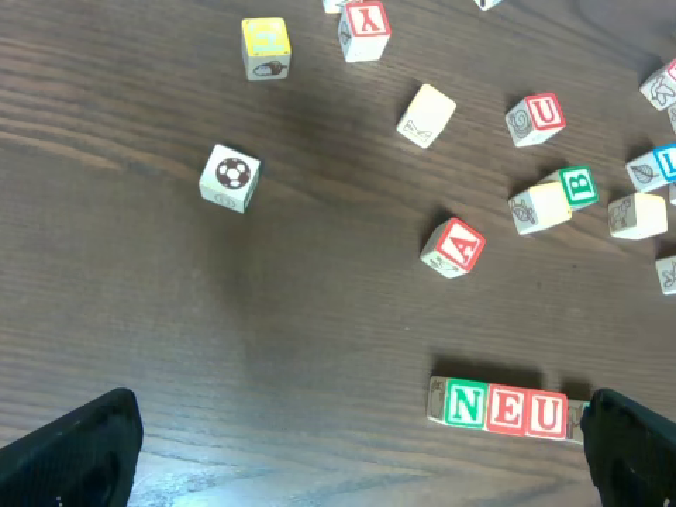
The photo places the point at (x=88, y=365) at a depth of 28.3 cm.
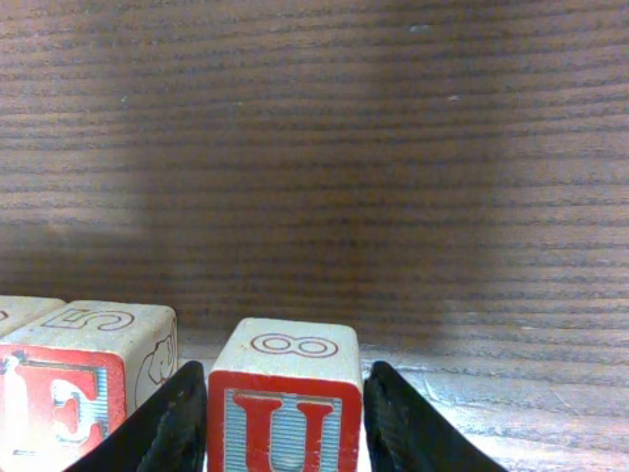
The photo places the point at (x=471, y=302) at a depth of 10.7 cm.
